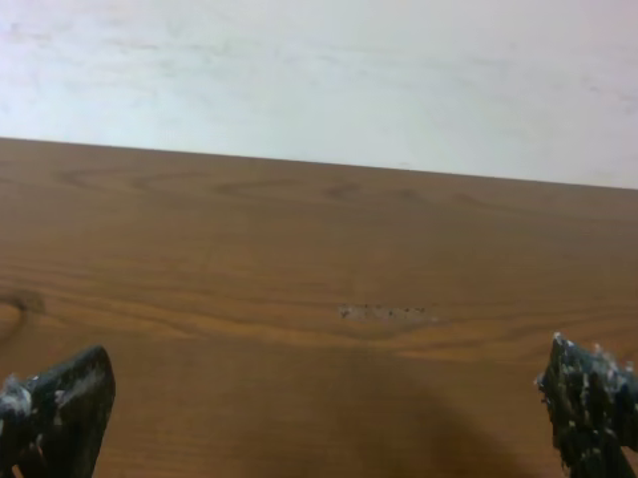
Of the surface at (352, 242) and the surface at (315, 128), the camera is closer to the surface at (352, 242).
The surface at (444, 153) sits fifty-eight centimetres from the camera.
Between the surface at (342, 153) and the surface at (364, 454), the one that lies farther from the camera is the surface at (342, 153).
